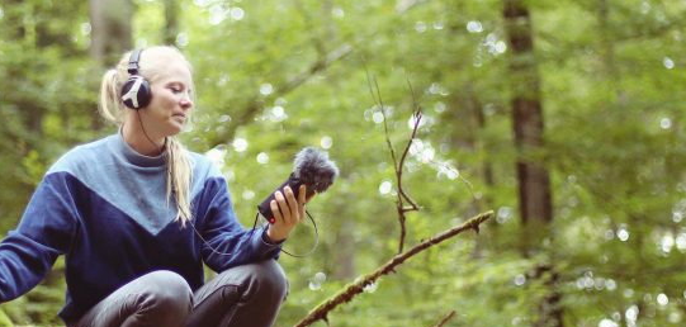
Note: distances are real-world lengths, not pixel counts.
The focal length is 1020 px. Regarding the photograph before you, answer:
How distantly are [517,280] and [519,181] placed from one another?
1.42 metres

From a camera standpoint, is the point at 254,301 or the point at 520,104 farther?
the point at 520,104

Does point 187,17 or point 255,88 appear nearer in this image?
point 255,88

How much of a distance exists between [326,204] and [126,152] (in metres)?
8.37

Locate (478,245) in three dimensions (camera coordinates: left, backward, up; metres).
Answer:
(-1.25, -9.73, -0.76)

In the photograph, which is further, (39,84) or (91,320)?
(39,84)

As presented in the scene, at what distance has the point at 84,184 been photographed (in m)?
4.23

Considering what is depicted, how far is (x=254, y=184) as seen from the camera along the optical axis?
935 cm

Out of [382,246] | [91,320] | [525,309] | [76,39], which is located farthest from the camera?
[382,246]

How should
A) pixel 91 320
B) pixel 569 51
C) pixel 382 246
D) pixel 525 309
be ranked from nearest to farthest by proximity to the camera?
pixel 91 320 → pixel 525 309 → pixel 569 51 → pixel 382 246

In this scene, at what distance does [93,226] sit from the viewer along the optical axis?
14.0 feet

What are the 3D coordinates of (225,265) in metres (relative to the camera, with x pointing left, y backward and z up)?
(0.51, -4.43, -0.44)

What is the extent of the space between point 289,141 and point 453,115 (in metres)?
2.56

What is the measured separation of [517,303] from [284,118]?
2465 mm

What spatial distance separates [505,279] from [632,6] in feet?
15.0

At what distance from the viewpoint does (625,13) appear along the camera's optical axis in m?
10.0

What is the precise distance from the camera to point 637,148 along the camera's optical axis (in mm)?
10316

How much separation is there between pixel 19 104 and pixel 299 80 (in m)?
3.26

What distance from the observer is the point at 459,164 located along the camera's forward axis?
10.4 meters

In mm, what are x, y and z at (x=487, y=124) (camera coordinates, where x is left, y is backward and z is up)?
(-1617, -11726, 443)

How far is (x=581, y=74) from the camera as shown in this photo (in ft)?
36.4

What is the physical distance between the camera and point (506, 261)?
27.3 feet

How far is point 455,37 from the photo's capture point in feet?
30.6
